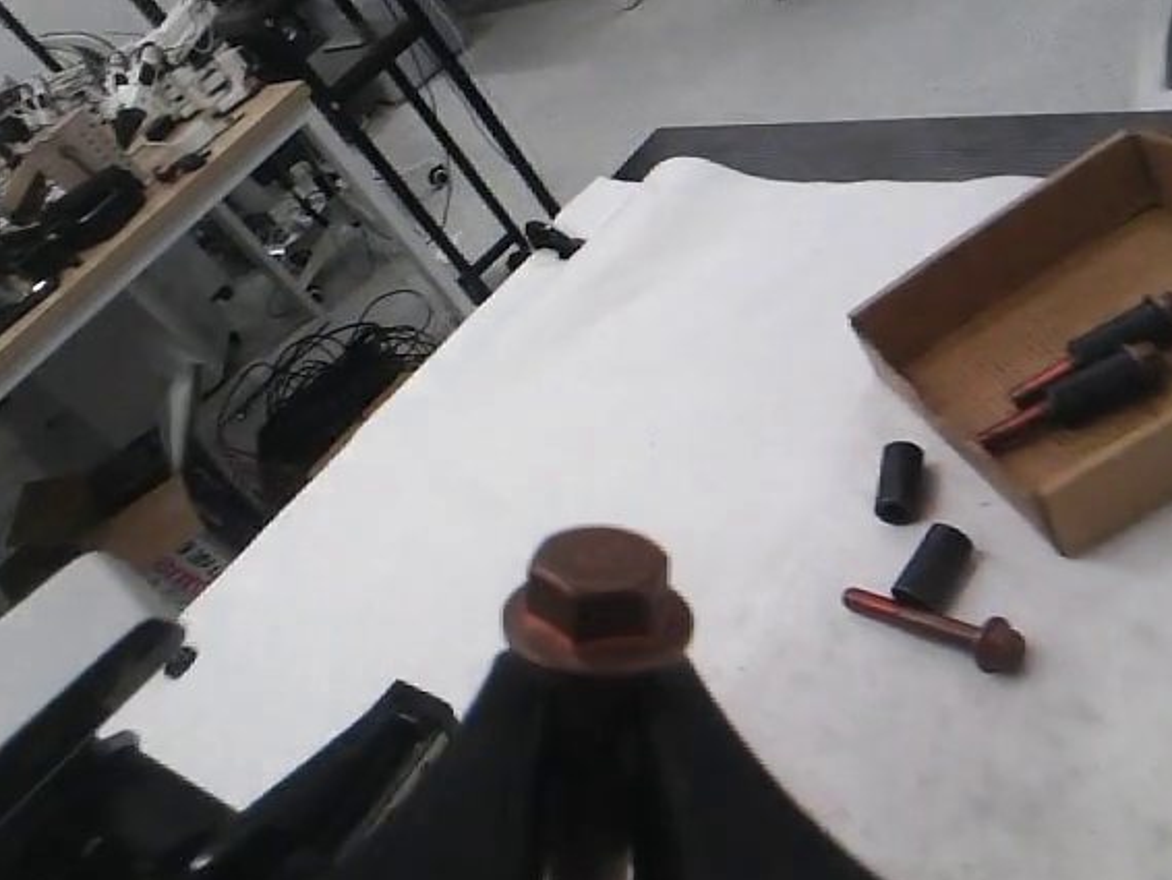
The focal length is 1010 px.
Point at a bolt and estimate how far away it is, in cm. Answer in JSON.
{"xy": [597, 607], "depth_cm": 10.2}
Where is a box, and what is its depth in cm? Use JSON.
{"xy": [1154, 214], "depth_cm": 47.7}
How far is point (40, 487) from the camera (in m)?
2.139
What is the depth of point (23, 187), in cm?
205.9
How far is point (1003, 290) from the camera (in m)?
0.488
